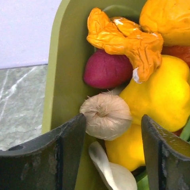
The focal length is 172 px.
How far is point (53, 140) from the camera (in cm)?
8.6
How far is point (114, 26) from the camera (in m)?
0.16
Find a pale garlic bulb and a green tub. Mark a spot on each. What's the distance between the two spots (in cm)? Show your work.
Pale garlic bulb: at (106, 115), depth ≈ 15.0 cm
Green tub: at (65, 79), depth ≈ 13.9 cm
Offset across the image ≈ 4.5 cm
Depth offset = 15.0 - 13.9 = 1.1 cm
Distance = √(offset across the image² + depth offset²) = √(4.5² + 1.1²) = 4.6 cm
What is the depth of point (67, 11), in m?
0.14
